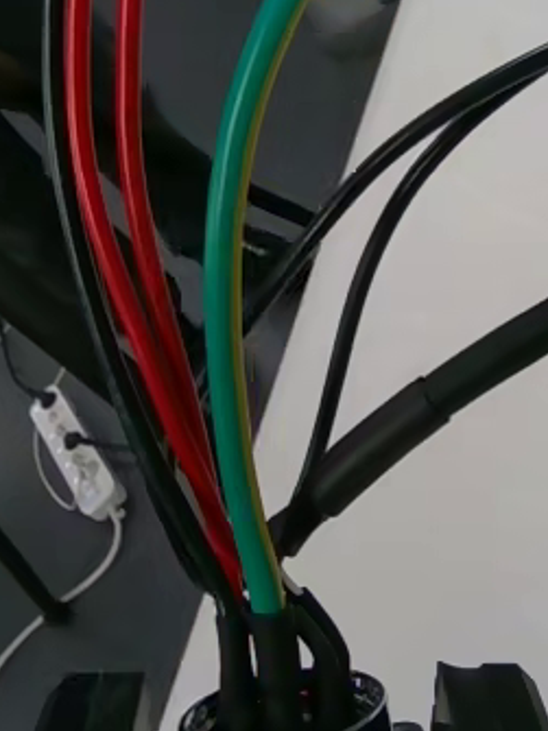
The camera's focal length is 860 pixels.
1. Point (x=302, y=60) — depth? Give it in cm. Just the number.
199.3
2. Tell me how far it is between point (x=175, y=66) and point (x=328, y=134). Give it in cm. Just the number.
56.6
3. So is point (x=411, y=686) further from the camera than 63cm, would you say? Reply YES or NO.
NO
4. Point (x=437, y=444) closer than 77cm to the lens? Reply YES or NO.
YES
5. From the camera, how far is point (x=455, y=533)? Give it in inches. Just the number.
16.1
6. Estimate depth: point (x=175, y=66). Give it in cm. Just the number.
216.6
